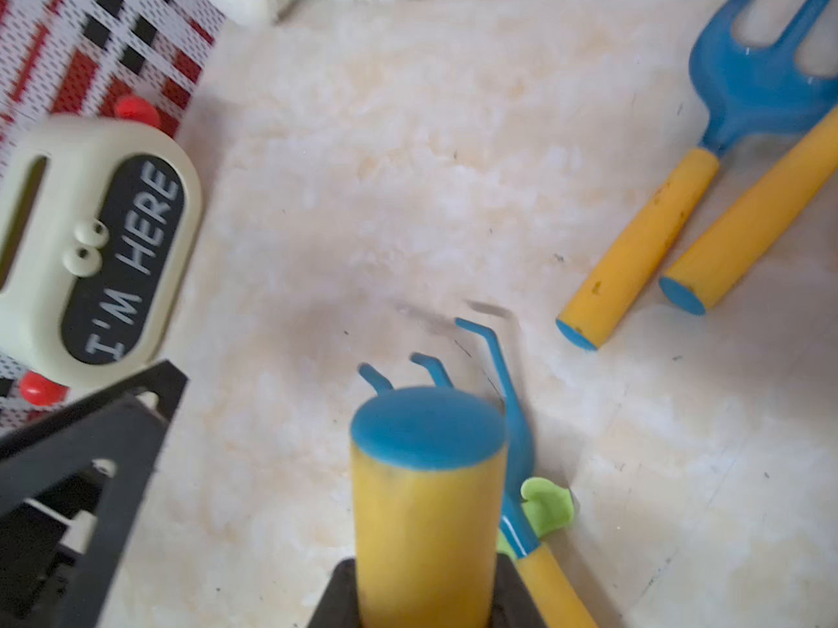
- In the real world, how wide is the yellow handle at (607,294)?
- 22 mm
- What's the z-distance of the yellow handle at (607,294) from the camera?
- 212 mm
